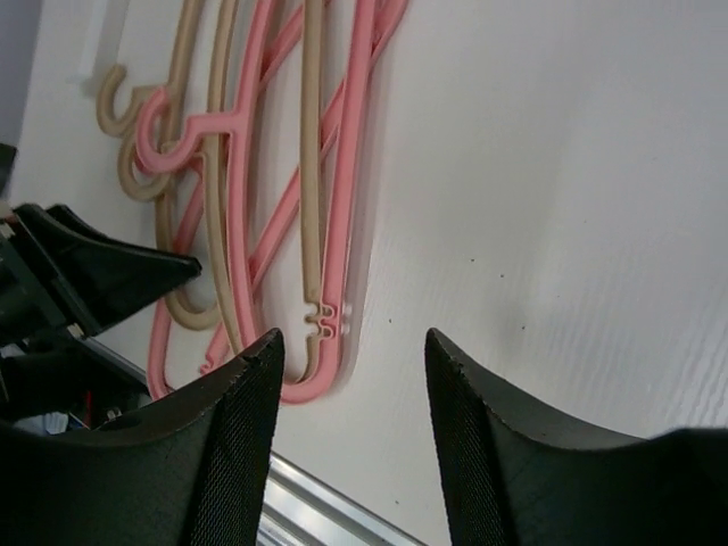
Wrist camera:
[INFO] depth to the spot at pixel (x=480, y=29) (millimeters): 285
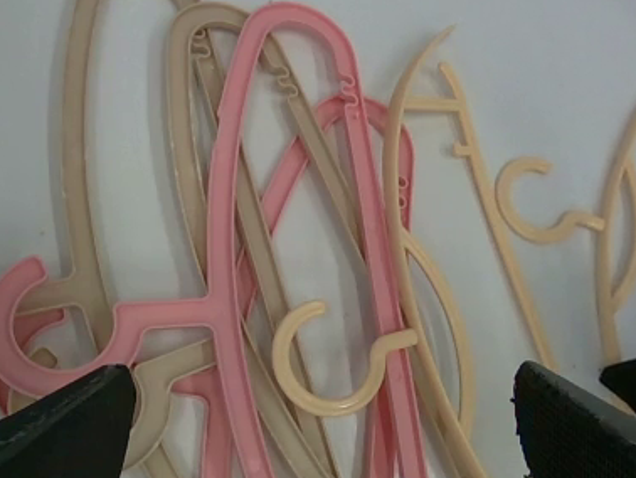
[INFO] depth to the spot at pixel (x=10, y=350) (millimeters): 318
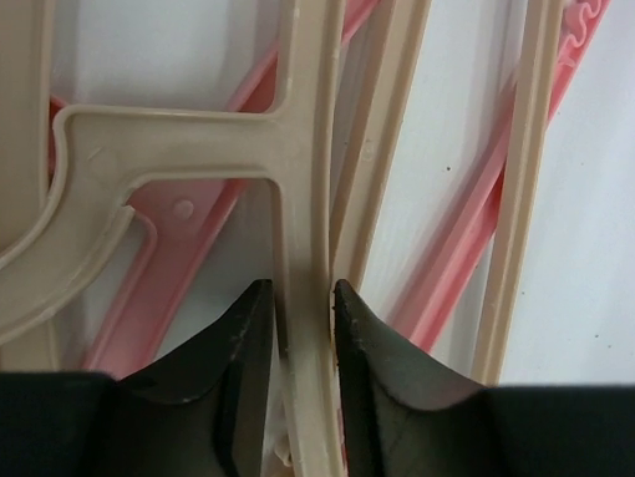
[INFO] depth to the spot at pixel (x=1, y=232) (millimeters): 96
